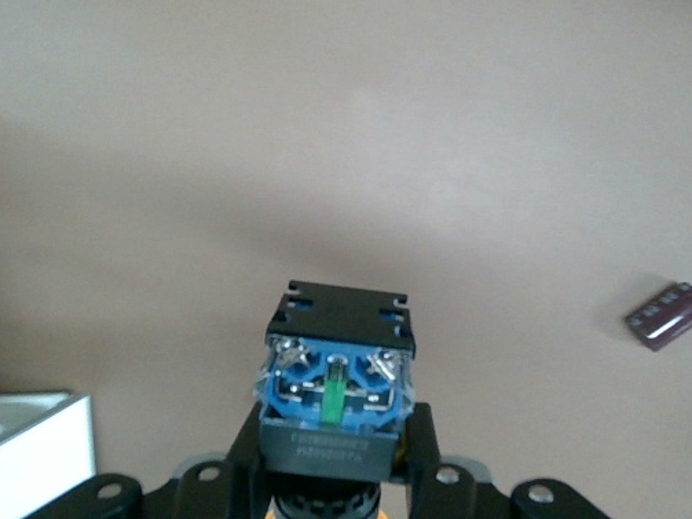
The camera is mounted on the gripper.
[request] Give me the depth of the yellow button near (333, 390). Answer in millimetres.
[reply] 127 millimetres
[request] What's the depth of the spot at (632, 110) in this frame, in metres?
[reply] 0.379 metres
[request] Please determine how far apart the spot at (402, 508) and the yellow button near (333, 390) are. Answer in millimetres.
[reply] 362 millimetres
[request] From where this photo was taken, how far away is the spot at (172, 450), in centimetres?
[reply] 45.5 centimetres
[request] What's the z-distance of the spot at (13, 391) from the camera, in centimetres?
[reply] 46.4 centimetres
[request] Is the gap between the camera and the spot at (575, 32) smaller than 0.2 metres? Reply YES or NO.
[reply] NO
